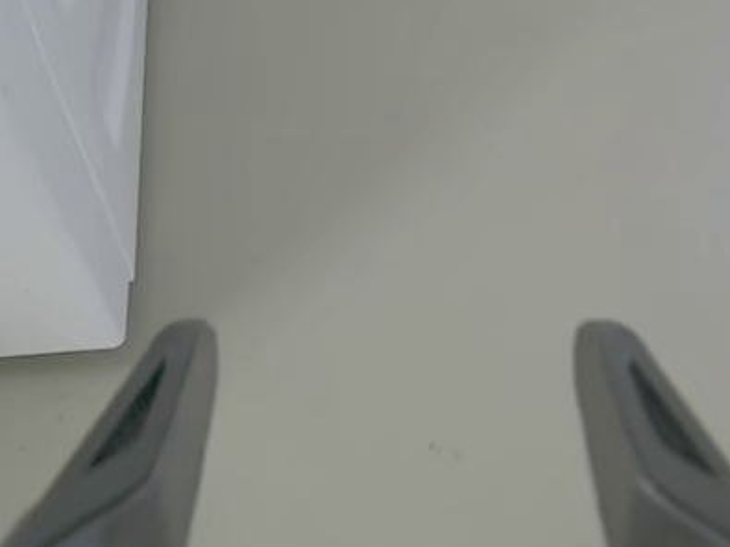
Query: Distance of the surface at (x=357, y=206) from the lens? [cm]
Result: That's 58.3 cm.
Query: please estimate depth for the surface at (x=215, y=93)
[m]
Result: Depth: 0.635 m.
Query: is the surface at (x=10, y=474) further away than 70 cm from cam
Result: no
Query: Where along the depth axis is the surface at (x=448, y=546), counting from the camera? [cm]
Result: Around 46.7 cm.
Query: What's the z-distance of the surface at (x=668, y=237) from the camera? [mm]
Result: The depth is 565 mm.
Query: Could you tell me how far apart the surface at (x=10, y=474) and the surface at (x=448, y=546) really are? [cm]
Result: Estimated: 23.7 cm.
